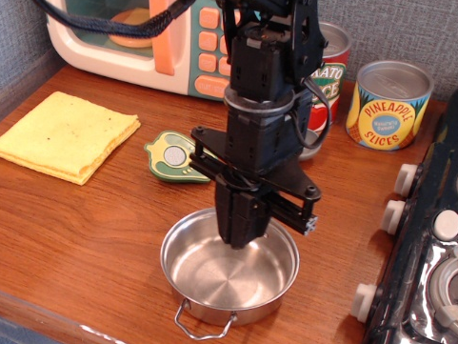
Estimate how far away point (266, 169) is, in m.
0.352
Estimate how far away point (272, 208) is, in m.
0.360
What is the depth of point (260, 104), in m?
0.321
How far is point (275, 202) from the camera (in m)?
0.357
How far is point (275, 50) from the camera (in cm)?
30.0
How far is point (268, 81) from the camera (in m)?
0.312
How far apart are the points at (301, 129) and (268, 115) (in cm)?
4.4
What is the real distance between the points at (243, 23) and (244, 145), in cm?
6.9
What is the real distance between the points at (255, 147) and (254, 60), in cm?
5.1
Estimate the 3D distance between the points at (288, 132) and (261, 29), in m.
0.064
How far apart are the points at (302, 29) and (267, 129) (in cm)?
6.0
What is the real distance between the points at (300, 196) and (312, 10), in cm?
10.1
